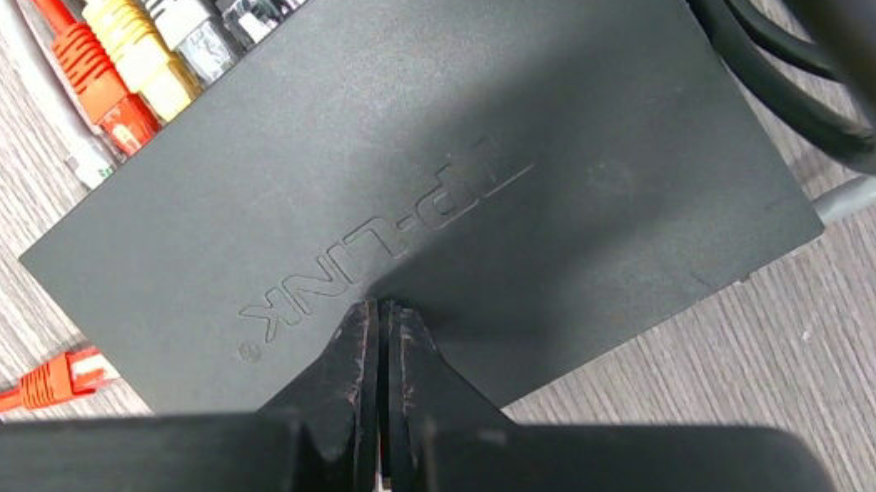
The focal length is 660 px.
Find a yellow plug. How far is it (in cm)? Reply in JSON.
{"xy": [154, 74], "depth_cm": 15.2}
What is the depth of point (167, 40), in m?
0.15
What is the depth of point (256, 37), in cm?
14.2
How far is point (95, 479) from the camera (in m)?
0.03
